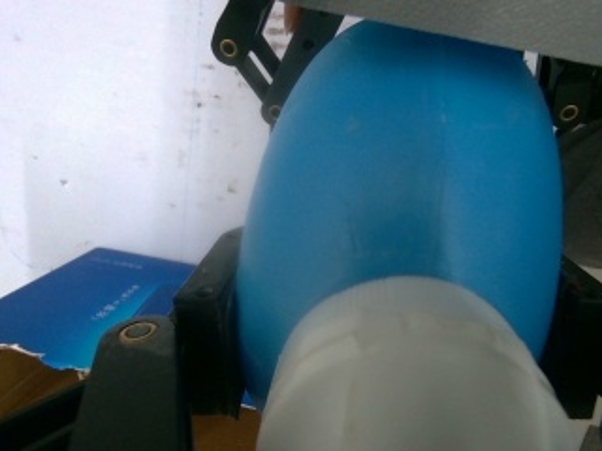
The white cap at (407, 376) is at a depth of 4.8 cm.
Measured in 3D, the distance from the surface at (160, 153) to the white cap at (407, 376) is 35.9 cm.
In the real scene, the surface at (437, 119) and the surface at (55, 220) are separated by 42.6 cm, point to point.
Seen from the camera, the surface at (55, 220) lies at a depth of 40.6 cm.
As far as I can tell, the surface at (160, 153) is 37.0 cm from the camera.
